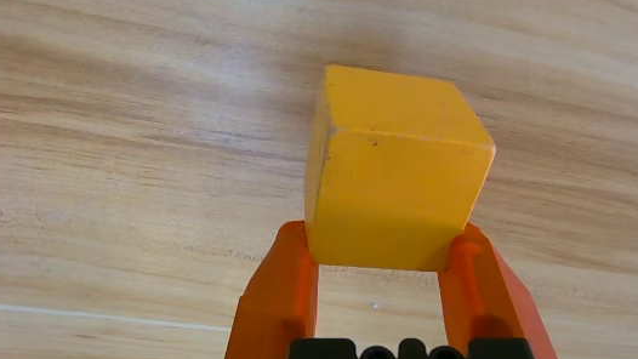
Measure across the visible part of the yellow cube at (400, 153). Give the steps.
Physical size ≈ 5.3 cm
Opposite edges: (386, 267), (411, 77)
Apparent size = √((411 − 386)² + (267 − 77)²) = 192 px
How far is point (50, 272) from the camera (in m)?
0.218
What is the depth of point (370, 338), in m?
0.254
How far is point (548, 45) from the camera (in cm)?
19.2
